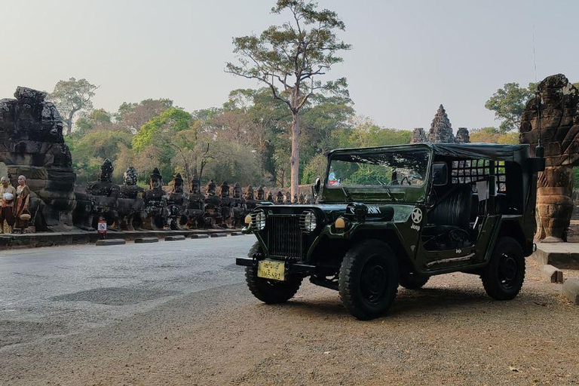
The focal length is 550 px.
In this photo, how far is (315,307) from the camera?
6414 mm

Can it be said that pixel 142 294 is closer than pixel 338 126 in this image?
Yes

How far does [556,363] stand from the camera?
4137 millimetres

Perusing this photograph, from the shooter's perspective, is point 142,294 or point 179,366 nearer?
point 179,366

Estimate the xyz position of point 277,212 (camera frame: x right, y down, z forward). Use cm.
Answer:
(-13, 22, 618)

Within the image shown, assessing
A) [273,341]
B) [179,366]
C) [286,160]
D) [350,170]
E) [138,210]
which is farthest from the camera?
[286,160]

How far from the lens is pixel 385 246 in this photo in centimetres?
582

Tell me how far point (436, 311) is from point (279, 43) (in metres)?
34.3

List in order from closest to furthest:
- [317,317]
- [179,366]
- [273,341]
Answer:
[179,366]
[273,341]
[317,317]

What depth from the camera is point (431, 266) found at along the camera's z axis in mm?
6293

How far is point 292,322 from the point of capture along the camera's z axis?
5.63 meters

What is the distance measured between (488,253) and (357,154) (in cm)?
207

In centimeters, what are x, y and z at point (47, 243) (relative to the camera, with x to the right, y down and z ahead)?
(-670, 141, 1520)

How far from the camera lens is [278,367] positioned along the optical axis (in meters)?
4.07

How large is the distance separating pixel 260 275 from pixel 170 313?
1076mm

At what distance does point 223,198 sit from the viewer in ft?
94.7

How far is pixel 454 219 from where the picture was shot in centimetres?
722

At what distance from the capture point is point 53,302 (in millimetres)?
6582

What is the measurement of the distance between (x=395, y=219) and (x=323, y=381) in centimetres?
269

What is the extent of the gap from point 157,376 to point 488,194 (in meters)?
5.08

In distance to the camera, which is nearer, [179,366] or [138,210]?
[179,366]

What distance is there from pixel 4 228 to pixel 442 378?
14.7 metres

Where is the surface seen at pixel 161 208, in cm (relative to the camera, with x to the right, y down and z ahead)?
(-517, 62, 2217)
